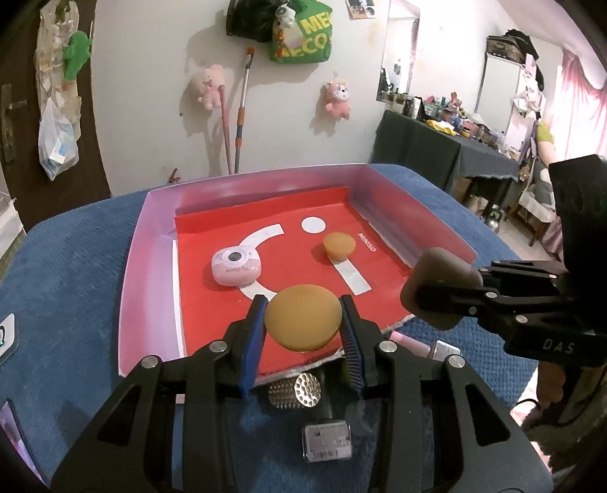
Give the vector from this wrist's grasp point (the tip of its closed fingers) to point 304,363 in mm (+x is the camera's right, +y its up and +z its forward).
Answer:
(2, -63, 41)

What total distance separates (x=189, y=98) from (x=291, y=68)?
57.5 cm

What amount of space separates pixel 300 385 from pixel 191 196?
242 mm

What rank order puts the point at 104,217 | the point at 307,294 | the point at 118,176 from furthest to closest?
the point at 118,176
the point at 104,217
the point at 307,294

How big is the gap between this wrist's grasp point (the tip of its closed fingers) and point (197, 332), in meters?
0.117

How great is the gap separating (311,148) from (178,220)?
1314mm

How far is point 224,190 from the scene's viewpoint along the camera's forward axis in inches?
11.04

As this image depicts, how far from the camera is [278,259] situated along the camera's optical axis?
26.6cm

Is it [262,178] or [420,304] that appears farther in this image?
[262,178]

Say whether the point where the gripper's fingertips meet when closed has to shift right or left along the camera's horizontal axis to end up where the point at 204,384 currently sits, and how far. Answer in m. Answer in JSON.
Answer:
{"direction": "left", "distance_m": 0.029}

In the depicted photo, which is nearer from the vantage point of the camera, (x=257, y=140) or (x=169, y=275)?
(x=169, y=275)

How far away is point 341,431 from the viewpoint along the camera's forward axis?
120mm

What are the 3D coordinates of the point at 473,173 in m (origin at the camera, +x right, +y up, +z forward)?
(1.047, 0.419, 1.096)

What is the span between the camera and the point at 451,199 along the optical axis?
45.3cm

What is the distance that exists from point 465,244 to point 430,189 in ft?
1.041

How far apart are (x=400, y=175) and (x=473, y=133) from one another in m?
1.578

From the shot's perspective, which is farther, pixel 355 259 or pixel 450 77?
pixel 450 77

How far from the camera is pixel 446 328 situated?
0.123 meters

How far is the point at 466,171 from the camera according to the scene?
105.3cm

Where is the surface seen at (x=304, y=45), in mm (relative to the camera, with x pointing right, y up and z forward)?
(15, 974, 854)

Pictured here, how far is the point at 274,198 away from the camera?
1.020 feet

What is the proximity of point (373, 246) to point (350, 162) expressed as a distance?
145.3cm

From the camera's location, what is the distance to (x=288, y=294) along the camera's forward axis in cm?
11.3

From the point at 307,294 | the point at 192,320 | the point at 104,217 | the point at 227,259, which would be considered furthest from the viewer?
the point at 104,217

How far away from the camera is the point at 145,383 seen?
0.051 meters

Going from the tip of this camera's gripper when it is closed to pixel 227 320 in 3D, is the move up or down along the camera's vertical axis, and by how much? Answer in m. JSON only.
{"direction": "down", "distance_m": 0.037}

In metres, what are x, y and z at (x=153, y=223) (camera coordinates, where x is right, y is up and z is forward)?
(-0.180, 0.023, 0.244)
